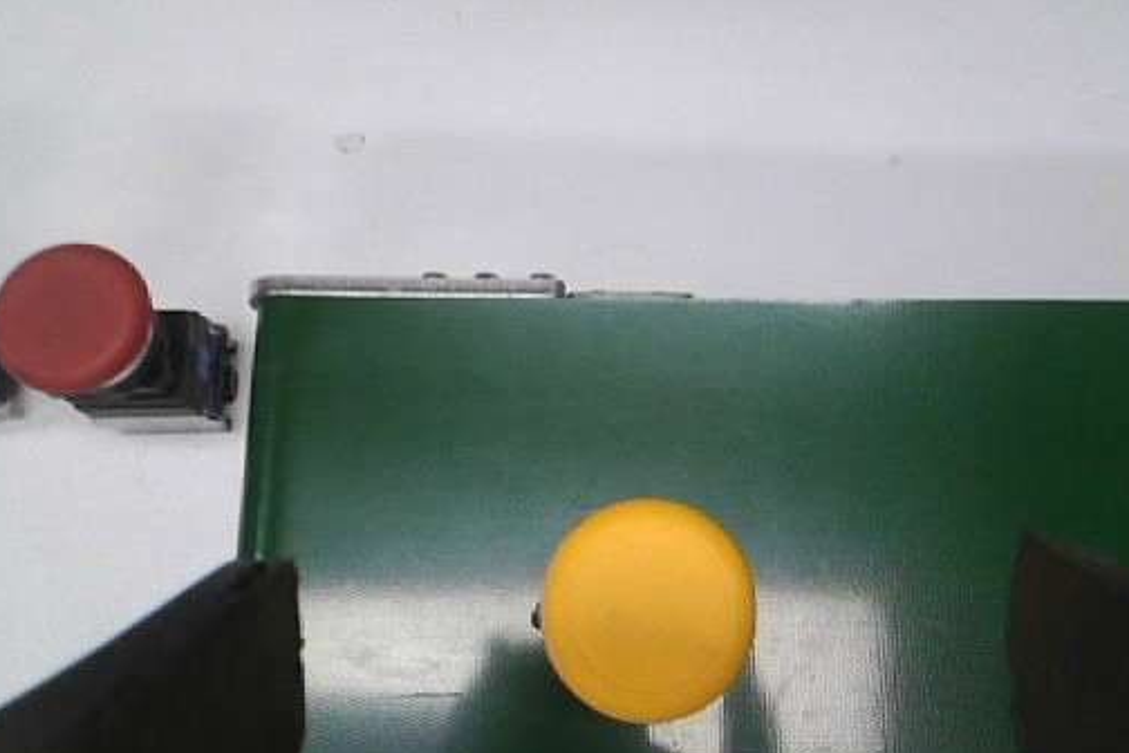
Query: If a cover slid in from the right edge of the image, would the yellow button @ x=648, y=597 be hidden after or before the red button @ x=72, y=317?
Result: before
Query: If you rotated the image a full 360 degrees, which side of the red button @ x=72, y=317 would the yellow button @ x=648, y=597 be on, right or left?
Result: right
